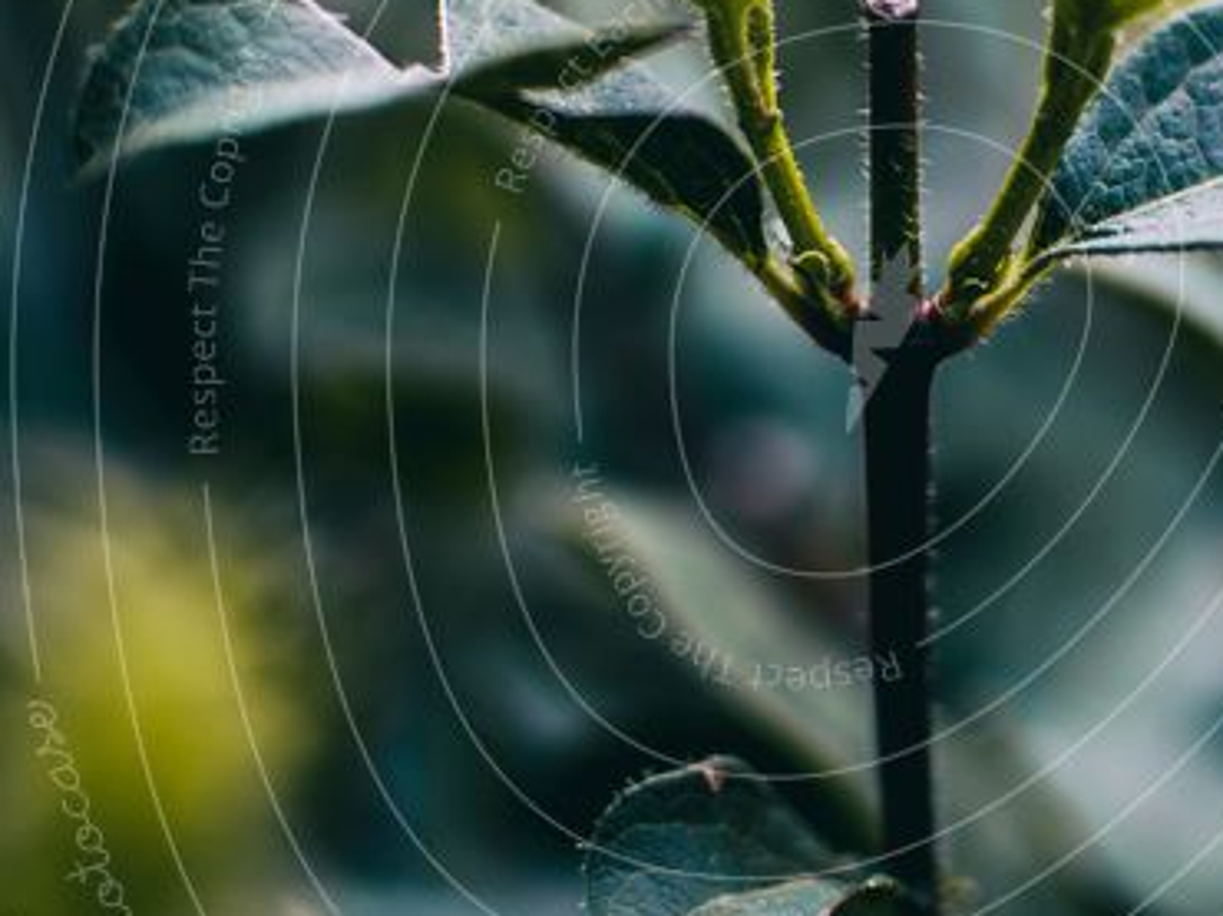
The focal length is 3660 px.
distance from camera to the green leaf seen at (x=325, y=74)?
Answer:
9.8 inches
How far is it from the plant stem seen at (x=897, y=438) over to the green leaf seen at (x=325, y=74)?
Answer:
1.8 inches
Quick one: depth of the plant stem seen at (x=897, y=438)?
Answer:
9.9 inches
